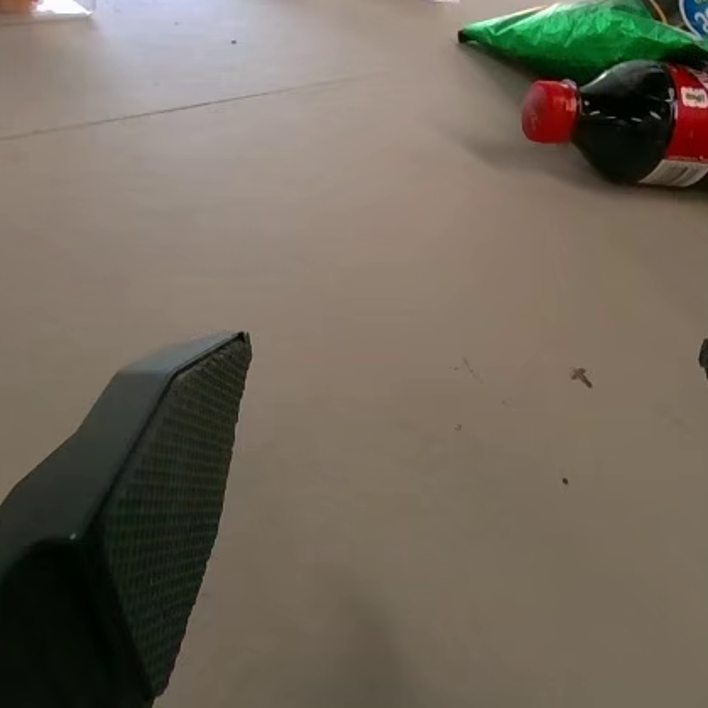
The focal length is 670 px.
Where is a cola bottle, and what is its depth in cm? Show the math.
Pixel: (653, 124)
Edges: (664, 185), (675, 65)
Span in the image = √((675 - 664)² + (185 - 65)²) = 121 px
Real span ≈ 5.8 cm
Depth = focal length × real span / span in the image = 670 × 5.8 / 121 = 32.1 cm
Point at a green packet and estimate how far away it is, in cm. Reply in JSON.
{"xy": [698, 24], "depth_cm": 38.2}
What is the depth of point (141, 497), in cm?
6.6
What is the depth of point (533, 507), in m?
0.157
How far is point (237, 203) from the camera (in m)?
0.230
